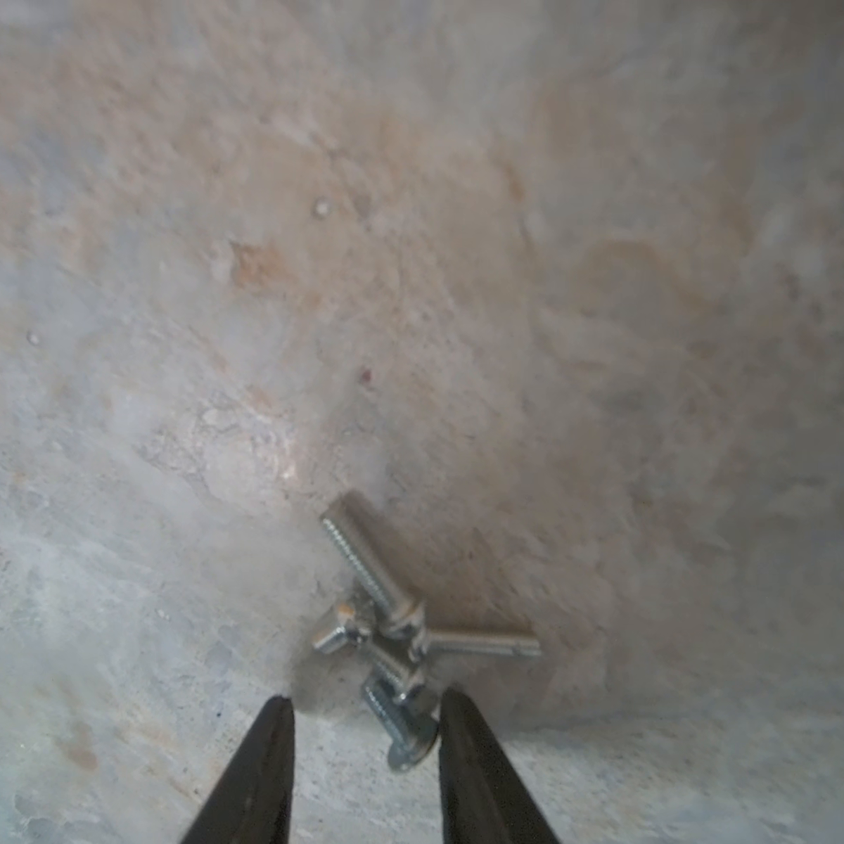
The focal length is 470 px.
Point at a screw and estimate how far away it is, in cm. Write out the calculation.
Location: (402, 605)
Endpoints: (323, 513), (413, 630)
Span in pixels = sqrt((413 - 323)^2 + (630 - 513)^2) = 148 px
Actual span: about 2.7 cm
Depth = focal length * actual span / span in pixels = 470 * 2.7 / 148 = 8.6 cm
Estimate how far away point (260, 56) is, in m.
0.061
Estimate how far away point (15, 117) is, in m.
0.069
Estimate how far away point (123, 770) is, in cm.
12.3
